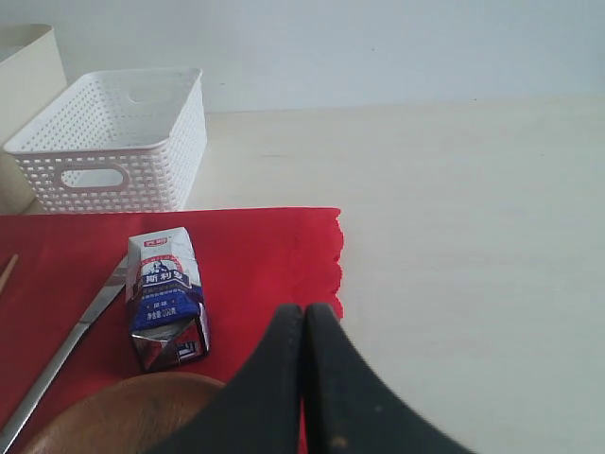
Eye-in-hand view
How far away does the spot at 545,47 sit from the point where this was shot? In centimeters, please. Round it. 62 cm
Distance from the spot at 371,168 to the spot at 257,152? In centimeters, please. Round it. 14 cm
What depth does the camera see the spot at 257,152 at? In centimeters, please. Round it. 57 cm
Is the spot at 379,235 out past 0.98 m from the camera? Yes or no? no
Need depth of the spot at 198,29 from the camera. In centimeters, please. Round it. 62 cm
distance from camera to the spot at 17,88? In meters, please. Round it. 0.46 m
